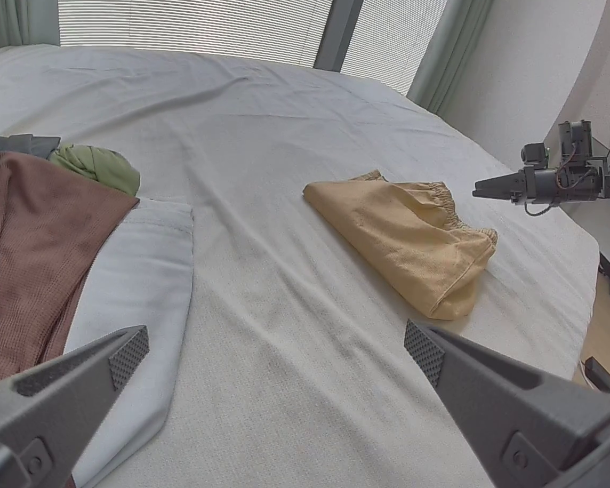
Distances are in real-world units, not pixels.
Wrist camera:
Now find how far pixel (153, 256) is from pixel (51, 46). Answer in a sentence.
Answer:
A straight line from pixel (51, 46) to pixel (153, 256) would be 1081 mm long.
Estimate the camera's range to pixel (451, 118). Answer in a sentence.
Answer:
The camera depth at pixel (451, 118) is 1856 mm.
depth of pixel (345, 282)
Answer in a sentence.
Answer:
The estimated depth of pixel (345, 282) from the camera is 344 mm.
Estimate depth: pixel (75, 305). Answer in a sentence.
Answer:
Measured from the camera, pixel (75, 305) is 173 mm away.
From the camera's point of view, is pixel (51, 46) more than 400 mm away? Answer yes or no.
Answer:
Yes.
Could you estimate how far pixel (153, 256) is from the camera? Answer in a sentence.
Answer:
From the viewpoint of this photo, pixel (153, 256) is 243 mm away.
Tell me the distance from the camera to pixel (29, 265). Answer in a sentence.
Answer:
Pixel (29, 265) lies at roughly 167 mm from the camera.
